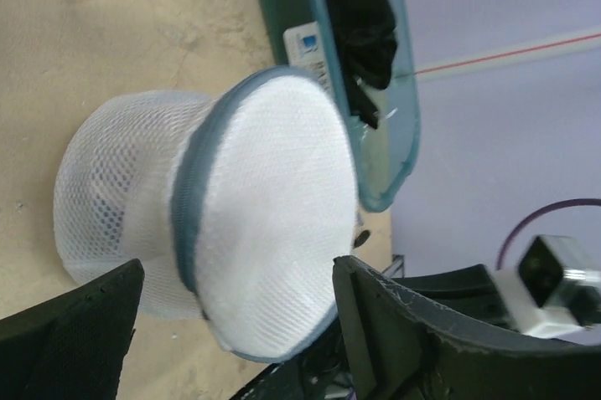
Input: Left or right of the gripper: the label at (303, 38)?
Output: right
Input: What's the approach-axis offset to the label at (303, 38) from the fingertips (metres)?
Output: 0.288
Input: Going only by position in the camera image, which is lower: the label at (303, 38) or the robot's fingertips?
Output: the robot's fingertips
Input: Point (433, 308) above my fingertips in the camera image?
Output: no
